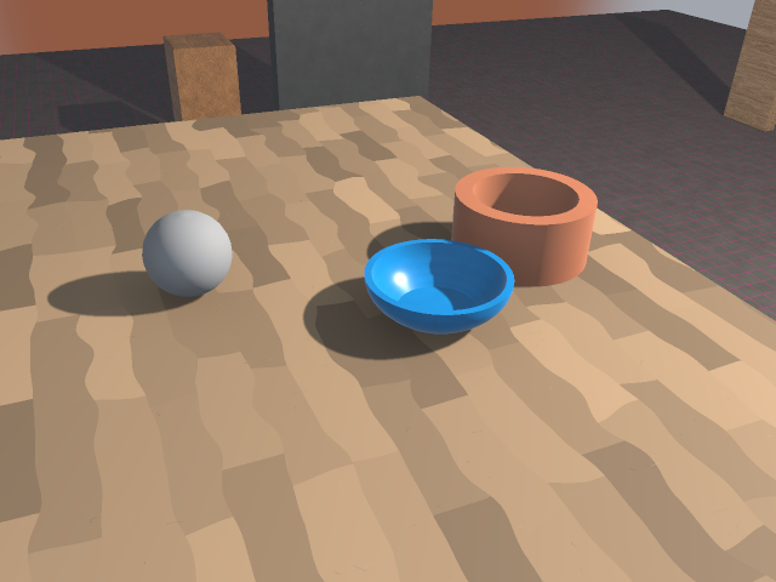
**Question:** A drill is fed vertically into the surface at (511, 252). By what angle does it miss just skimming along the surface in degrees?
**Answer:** 0

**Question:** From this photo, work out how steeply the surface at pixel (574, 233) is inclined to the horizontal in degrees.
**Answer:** 90

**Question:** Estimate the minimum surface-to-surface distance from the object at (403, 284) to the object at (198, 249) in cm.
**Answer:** 9

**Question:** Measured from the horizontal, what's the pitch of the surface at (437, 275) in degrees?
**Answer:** 42

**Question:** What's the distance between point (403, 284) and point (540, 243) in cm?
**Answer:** 10

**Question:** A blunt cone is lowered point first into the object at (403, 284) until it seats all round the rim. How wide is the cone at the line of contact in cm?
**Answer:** 9

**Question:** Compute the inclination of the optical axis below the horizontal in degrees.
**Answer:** 32

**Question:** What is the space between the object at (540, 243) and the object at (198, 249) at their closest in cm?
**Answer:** 16

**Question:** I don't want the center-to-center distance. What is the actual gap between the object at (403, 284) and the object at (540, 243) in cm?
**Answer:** 1

